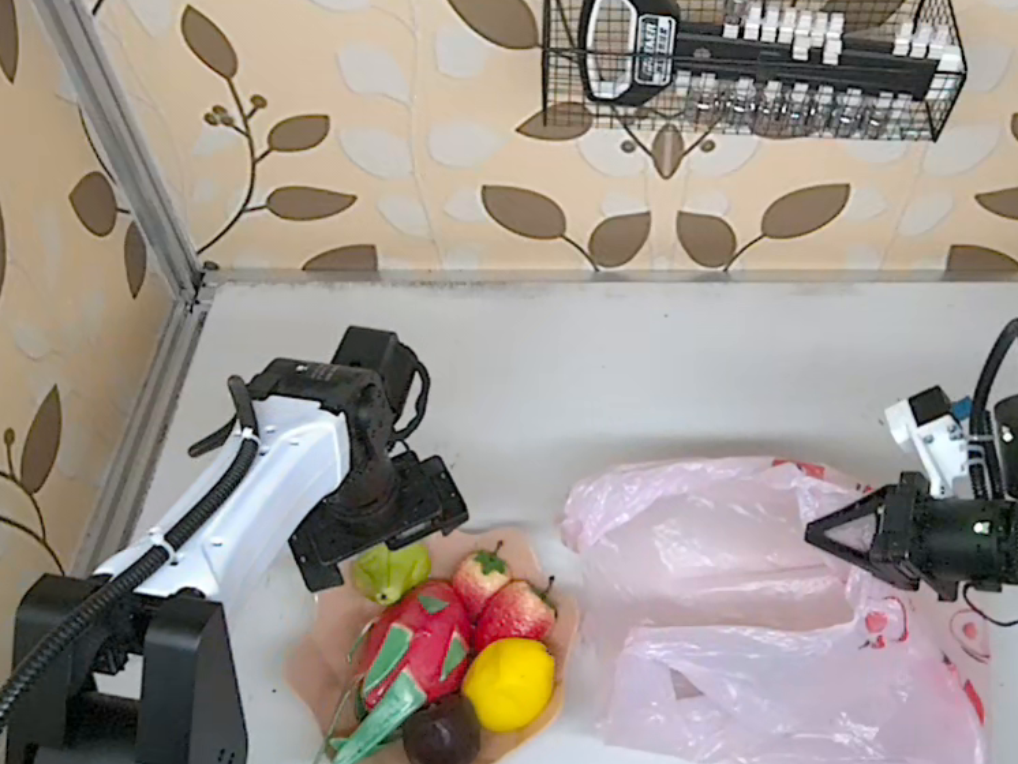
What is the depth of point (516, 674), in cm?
82.4
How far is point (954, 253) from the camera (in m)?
1.237
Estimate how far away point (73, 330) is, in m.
1.036
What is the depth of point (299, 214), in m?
1.198
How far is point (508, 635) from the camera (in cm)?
86.4
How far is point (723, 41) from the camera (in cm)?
84.0
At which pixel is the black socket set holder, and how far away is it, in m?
(636, 47), 0.855 m
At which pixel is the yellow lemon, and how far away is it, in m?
(509, 685), 0.826 m
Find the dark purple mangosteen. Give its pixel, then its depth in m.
(441, 737), 0.784 m
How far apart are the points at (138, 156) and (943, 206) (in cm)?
92.2
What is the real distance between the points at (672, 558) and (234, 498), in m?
0.522
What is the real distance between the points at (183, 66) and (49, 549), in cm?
50.8
